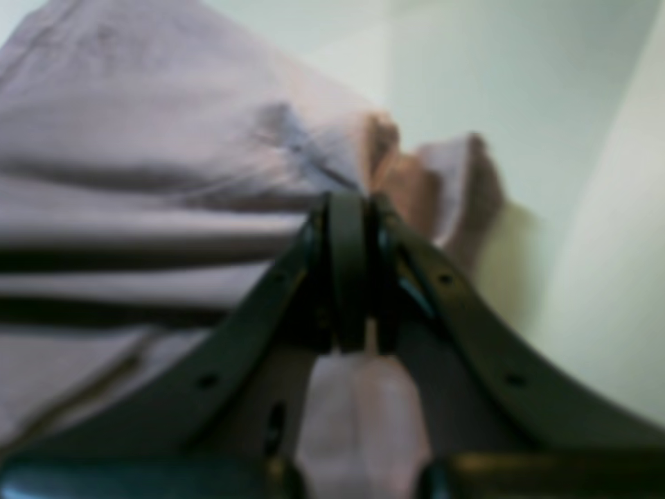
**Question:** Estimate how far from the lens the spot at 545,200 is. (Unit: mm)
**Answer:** 164 mm

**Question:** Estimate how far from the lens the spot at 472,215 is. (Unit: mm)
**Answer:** 152 mm

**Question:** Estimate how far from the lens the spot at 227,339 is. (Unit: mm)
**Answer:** 68 mm

